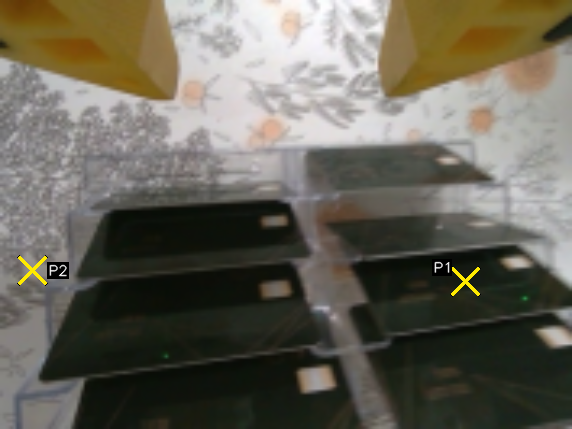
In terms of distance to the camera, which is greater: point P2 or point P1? point P2
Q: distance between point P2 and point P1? About 209 millimetres.
